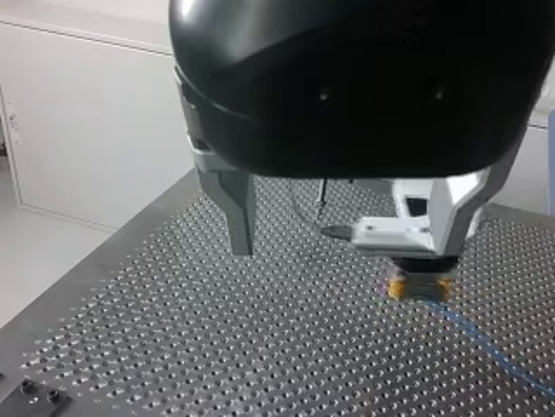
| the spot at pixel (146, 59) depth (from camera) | 1.626 m |
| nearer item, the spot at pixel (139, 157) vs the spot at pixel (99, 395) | the spot at pixel (99, 395) |
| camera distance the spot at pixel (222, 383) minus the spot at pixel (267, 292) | -0.137 m |
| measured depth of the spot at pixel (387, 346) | 0.623 m |
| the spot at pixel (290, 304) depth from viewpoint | 0.674 m |
